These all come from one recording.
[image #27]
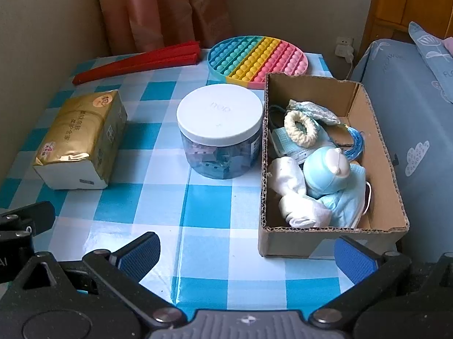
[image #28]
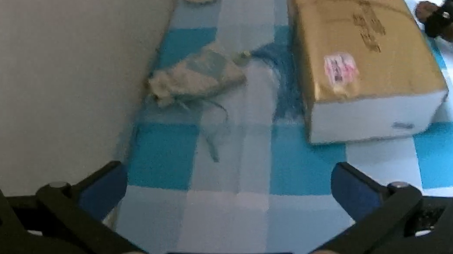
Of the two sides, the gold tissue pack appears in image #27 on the left.
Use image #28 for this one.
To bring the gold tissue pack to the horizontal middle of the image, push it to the left.
